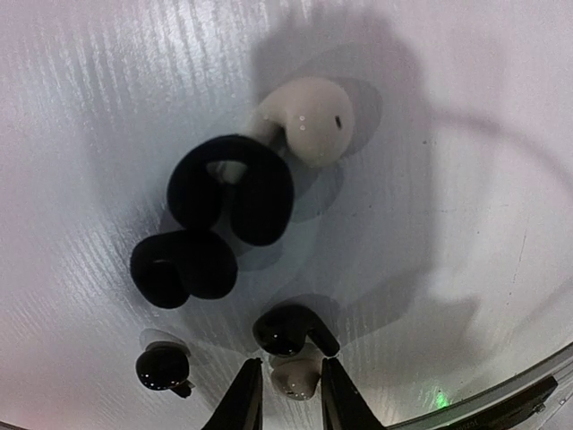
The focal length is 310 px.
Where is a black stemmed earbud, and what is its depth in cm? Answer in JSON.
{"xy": [291, 330], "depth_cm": 8.3}
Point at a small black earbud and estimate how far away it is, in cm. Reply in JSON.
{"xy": [163, 367], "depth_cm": 8.7}
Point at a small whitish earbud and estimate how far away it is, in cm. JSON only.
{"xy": [291, 381], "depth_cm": 9.1}
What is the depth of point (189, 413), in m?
0.115
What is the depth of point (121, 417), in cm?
11.7
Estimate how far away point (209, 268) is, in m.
0.068
